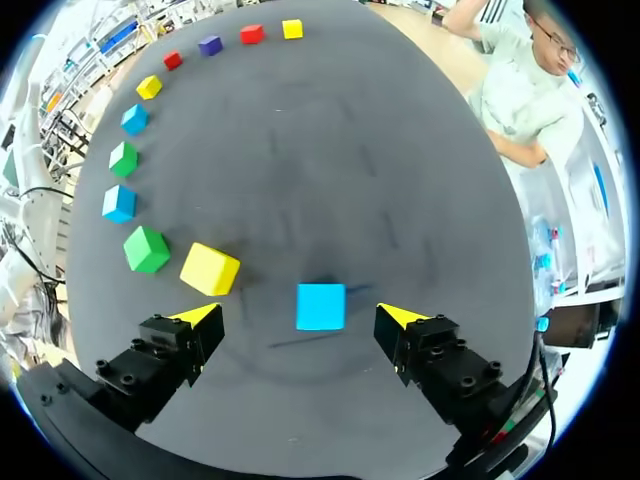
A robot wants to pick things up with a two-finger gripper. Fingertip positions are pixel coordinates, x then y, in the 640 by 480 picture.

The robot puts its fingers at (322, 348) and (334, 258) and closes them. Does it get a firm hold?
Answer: Yes

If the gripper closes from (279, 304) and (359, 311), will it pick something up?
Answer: Yes

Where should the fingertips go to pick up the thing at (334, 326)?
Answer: [[284, 303], [354, 303]]

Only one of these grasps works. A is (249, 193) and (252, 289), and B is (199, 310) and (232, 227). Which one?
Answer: B

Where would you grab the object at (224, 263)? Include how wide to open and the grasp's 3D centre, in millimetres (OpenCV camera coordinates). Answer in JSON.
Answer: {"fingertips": [[199, 303], [232, 234]], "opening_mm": 64, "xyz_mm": [-73, 29, 156]}

